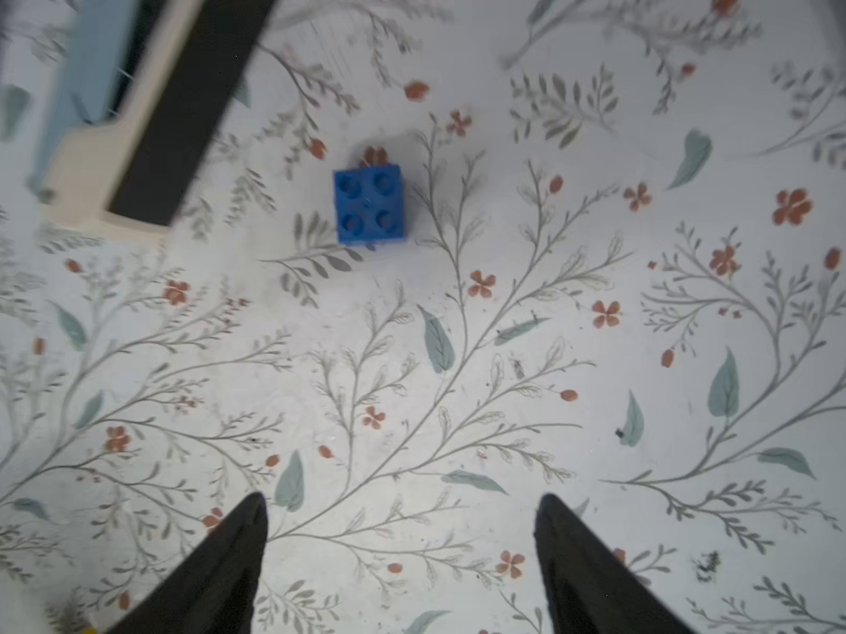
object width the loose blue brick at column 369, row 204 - 3.1cm.
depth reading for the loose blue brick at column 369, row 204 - 16.5cm.
